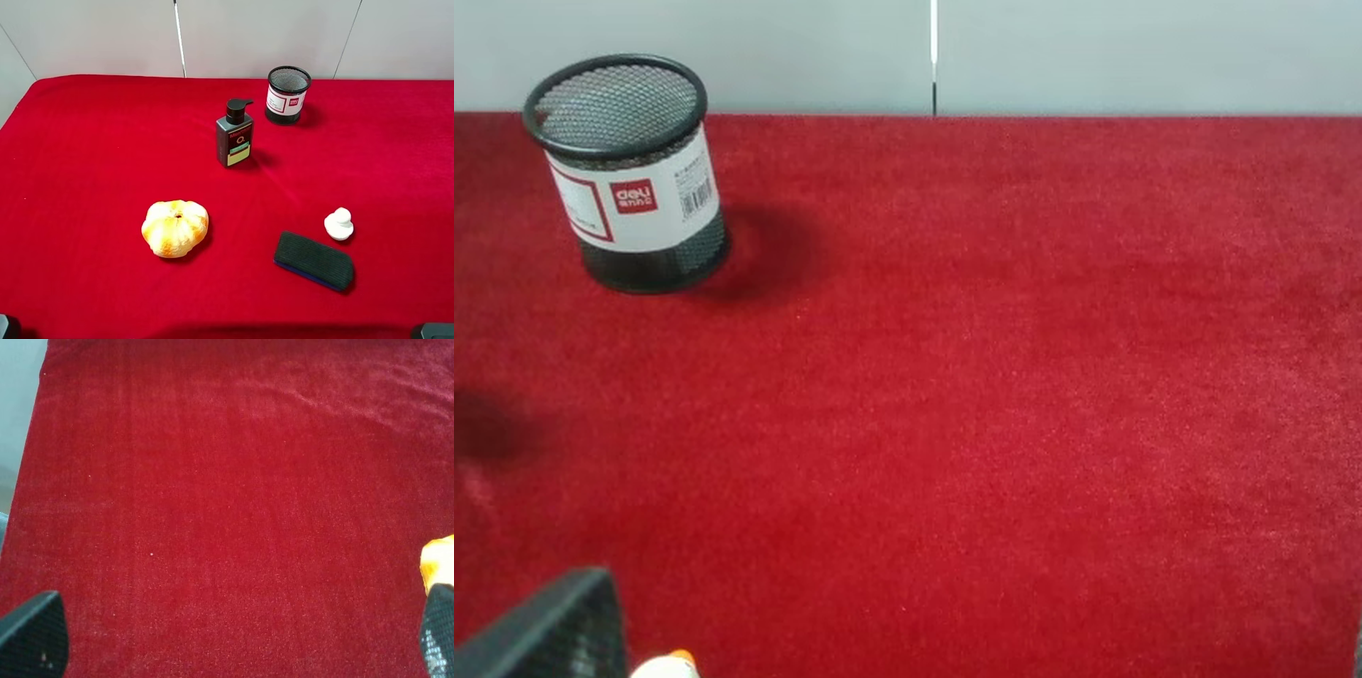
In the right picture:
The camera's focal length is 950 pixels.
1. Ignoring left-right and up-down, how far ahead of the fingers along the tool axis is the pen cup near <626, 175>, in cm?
The pen cup near <626, 175> is 38.9cm ahead.
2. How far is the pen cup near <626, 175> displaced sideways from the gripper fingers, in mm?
I'd say 170mm to the left.
